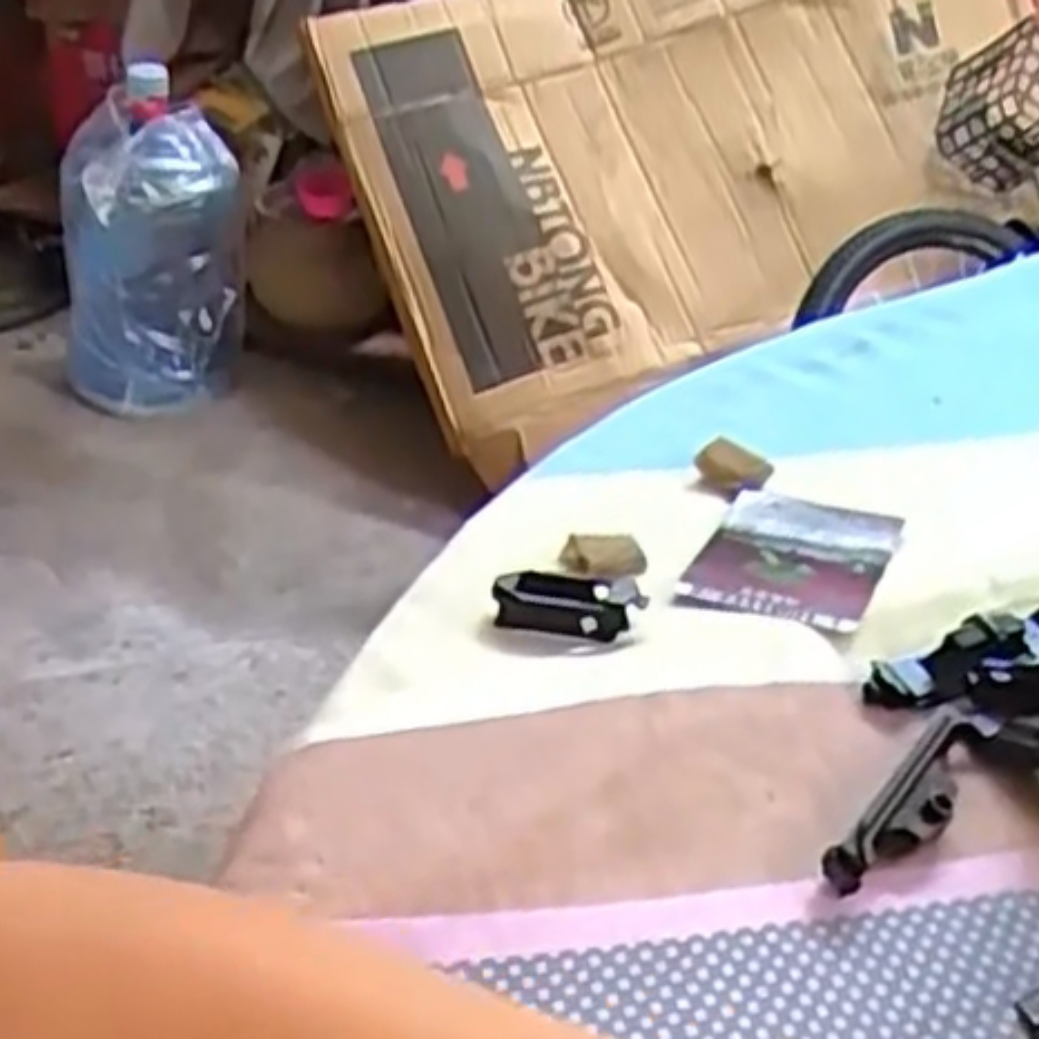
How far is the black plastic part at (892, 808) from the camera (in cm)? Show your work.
Opposite edges: (967, 720), (831, 890)
Physical size ≈ 6.0 cm
Apparent size = √((967 - 831)² + (890 - 720)²) = 218 px
Focal length ≈ 1420 px
Distance = focal length × physical size / apparent size = 1420 × 6.0 / 218 = 39.1 cm
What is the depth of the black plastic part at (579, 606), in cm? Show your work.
Opposite edges: (491, 592), (647, 605)
Physical size ≈ 5.1 cm
Apparent size = √((647 - 491)² + (605 - 592)²) = 157 px
Distance = focal length × physical size / apparent size = 1420 × 5.1 / 157 = 46.1 cm
